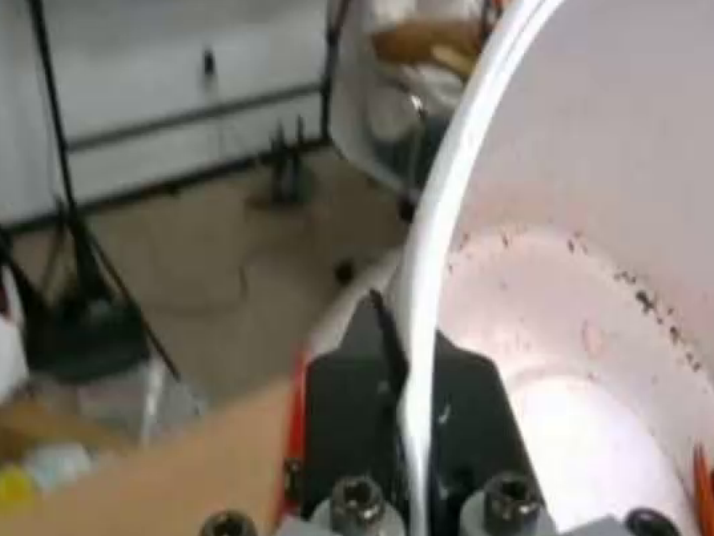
- Of point (680, 434) and point (104, 43), which has the smaller depth?
- Point (680, 434).
- What's the camera's distance to point (255, 416)?
- 0.7 m.
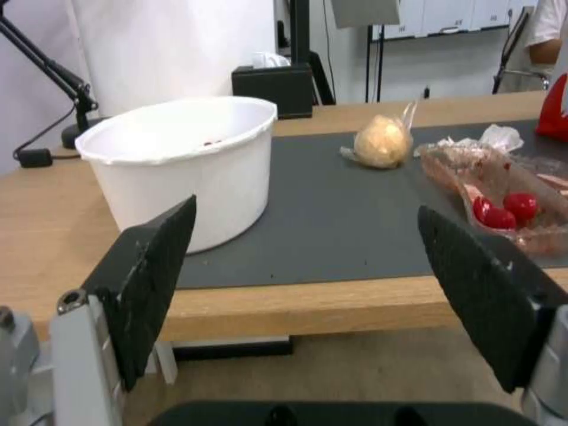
- Of the bowl located at (177, 166) and point (357, 338), which has the smaller depth?
- The bowl located at (177, 166).
- What's the camera's distance to point (287, 174)?
- 0.5 m.
